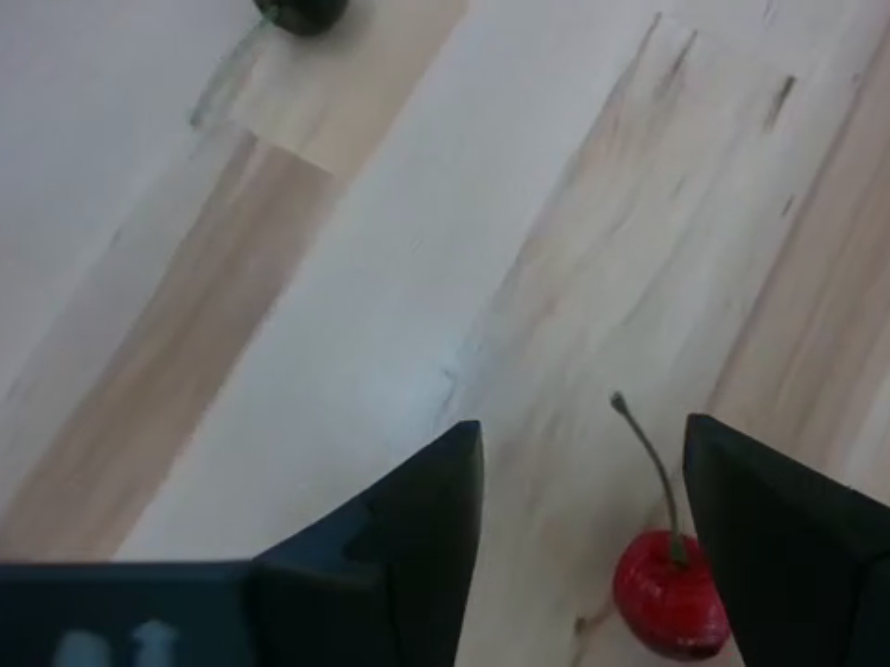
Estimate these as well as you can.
In this wrist-cam shot, is the red cherry located at [672, 591] on the left or the right side of the fingers? Tell me briefly.
right
Vertical offset of the red cherry located at [672, 591] w.r.t. gripper axis, end-effector frame. I need it in inches. Roughly is fine. Tell me briefly.
Estimate: 1 inch down.
